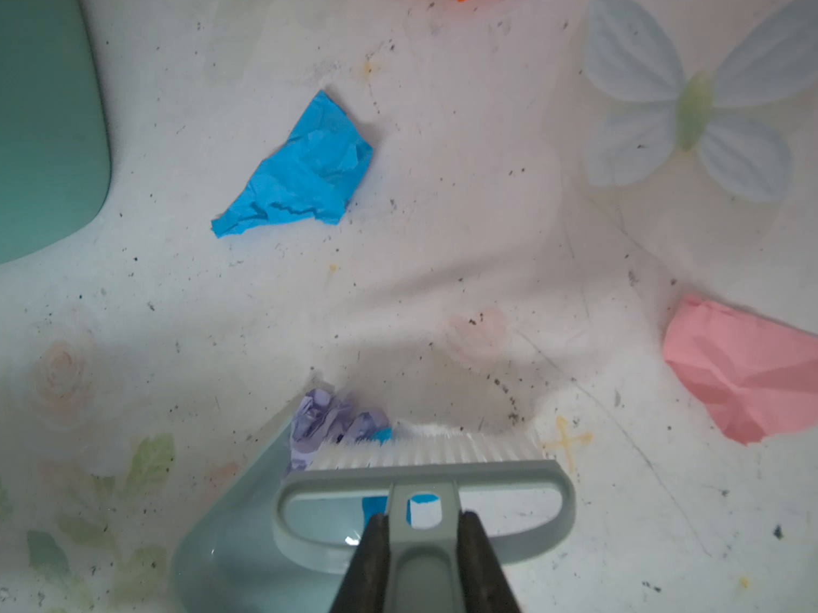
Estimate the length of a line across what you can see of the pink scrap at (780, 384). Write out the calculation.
Actual span ≈ 4.7 cm
Edge pixels: (763, 437), (798, 329)
Span in the image = √((798 - 763)² + (437 - 329)²) = 114 px
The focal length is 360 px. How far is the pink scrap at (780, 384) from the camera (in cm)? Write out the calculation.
Depth = focal length · actual span / span in the image = 360 · 4.7 / 114 = 14.8 cm
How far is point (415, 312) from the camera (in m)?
0.195
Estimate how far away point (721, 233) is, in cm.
16.3
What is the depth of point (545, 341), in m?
0.181
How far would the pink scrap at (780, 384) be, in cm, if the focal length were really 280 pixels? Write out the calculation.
Depth = focal length · actual span / span in the image = 280 · 4.7 / 114 = 11.5 cm
